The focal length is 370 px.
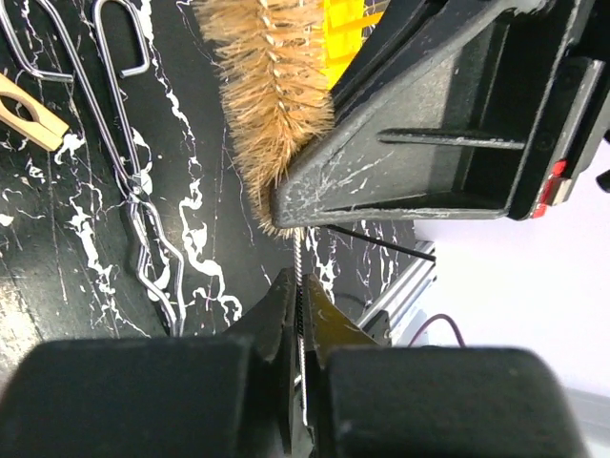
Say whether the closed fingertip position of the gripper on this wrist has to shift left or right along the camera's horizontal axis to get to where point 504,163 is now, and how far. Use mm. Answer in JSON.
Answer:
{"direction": "right", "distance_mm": 65}

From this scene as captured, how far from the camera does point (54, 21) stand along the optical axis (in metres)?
0.205

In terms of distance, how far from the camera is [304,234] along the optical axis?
1.302ft

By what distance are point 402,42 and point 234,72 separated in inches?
2.01

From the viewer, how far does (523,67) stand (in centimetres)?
10.8

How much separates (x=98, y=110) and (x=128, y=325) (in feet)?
0.465

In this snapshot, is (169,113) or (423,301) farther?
(423,301)

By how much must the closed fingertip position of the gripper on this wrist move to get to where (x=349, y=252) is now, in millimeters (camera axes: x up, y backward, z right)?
(-6, -319, 56)

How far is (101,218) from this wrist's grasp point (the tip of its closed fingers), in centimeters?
15.7

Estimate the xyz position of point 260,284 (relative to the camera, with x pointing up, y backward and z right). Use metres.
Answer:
(-0.049, -0.350, -0.043)

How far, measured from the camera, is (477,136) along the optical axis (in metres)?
0.111

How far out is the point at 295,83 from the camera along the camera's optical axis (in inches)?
3.39

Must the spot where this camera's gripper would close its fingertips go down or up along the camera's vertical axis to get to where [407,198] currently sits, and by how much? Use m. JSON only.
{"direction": "up", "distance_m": 0.030}

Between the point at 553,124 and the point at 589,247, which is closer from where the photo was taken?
the point at 553,124

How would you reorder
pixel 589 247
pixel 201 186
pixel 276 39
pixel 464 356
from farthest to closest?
pixel 589 247 > pixel 201 186 > pixel 276 39 > pixel 464 356

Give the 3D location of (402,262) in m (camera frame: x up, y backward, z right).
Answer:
(-0.049, -0.598, 0.155)

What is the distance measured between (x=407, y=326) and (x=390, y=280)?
0.116 meters

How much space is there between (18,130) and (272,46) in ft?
0.602

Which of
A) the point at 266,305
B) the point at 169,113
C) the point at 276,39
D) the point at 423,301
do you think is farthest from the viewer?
the point at 423,301

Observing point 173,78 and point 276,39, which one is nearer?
point 276,39

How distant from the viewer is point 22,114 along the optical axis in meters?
0.197

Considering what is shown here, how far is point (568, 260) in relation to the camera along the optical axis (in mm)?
575

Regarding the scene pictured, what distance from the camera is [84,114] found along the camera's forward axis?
223 mm

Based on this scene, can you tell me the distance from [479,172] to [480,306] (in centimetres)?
65.4

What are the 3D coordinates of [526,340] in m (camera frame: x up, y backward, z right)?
(-0.196, -0.672, 0.402)

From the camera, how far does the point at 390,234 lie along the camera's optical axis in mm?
555
